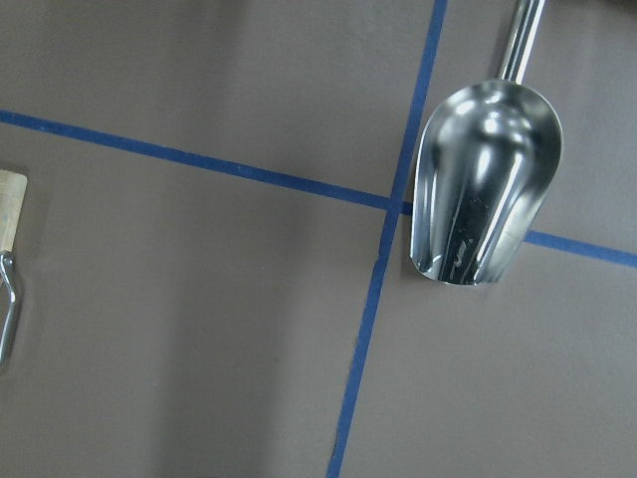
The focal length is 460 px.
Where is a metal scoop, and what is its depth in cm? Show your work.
Location: (490, 154)
Endpoints: (431, 115), (556, 169)
Apparent span = √((556 − 431)² + (169 − 115)²) = 136 px
Physical span ≈ 9.4 cm
Depth = focal length × physical span / apparent span = 460 × 9.4 / 136 = 31.8 cm
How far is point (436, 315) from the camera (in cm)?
35.8
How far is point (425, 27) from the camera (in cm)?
36.3
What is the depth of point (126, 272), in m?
0.364
